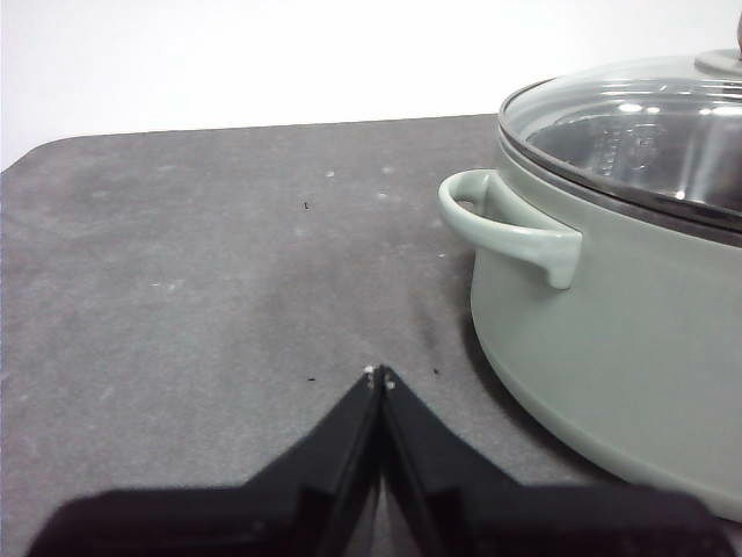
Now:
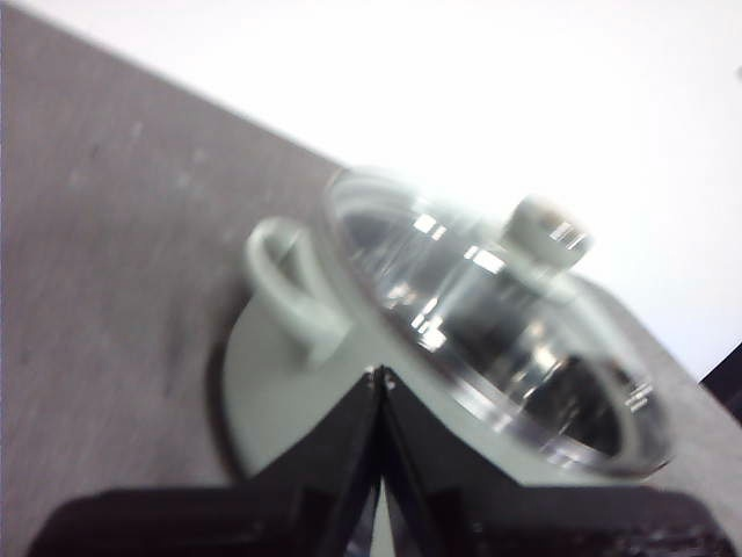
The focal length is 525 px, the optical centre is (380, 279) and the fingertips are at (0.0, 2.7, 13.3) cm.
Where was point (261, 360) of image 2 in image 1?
[505, 308]
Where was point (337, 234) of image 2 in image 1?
[529, 152]
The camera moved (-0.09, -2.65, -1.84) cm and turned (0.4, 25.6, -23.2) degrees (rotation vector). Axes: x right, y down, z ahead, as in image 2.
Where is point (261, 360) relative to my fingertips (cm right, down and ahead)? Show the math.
In image 1: (505, 308)
Lens distortion: small
Without the rotation = (505, 308) rotated by (-0.4, -25.6, 23.2) degrees = (250, 311)
Parallax in y = 311 - 360 = -49 px
Pixels from centre = 311 - 279 = 32 px
Depth = (focal length * move down - pixels from centre * move ahead) / parallax = (525 * (-2.65) - 32 * (-1.84)) / (-49) = (-1391.25 - (-58.88)) / (-49) = -1332.37 / (-49) = 27.2 cm
Right of the camera = (x - centre x) * depth / focal length = (261 - 380) * 27.2 / 525 = -6.2 cm
Down from the camera = (y - centre y) * depth / focal length = (360 - 279) * 27.2 / 525 = 4.2 cm
From the fingertips = (right, down, depth) - fingertips = (-6.2, 4.2, 27.2) - (0.0, 2.7, 13.3) = (-6.2, 1.5, 13.9) cm
Between the fingers? no
